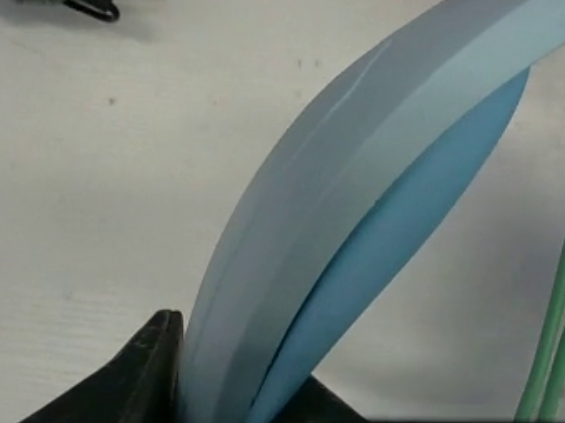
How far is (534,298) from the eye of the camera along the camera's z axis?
298mm

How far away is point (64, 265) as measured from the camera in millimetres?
301

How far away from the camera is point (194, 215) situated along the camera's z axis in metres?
0.299

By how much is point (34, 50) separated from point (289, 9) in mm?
118

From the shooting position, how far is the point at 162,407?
0.102 meters

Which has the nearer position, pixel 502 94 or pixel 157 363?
pixel 502 94

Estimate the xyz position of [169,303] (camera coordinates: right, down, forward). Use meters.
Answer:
(-0.053, 0.043, 0.301)

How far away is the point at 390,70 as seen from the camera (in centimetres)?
8.5

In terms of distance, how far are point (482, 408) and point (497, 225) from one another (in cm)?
8.5

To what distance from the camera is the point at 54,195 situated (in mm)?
300

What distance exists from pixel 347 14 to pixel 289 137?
21.3 centimetres

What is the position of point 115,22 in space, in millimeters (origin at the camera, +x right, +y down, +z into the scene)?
(-69, -77, 268)

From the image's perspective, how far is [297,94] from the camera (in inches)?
11.65

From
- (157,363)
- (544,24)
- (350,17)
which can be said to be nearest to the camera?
(544,24)

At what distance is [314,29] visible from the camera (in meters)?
0.295

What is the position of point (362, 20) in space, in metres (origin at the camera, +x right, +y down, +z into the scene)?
(0.035, -0.083, 0.294)

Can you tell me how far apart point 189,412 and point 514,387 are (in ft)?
0.812

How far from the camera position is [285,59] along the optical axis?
0.969ft

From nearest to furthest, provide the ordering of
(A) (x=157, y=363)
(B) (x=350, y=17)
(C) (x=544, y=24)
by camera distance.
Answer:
1. (C) (x=544, y=24)
2. (A) (x=157, y=363)
3. (B) (x=350, y=17)

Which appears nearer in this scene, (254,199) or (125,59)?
(254,199)

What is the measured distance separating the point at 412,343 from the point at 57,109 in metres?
0.196

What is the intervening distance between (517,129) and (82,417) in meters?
0.257
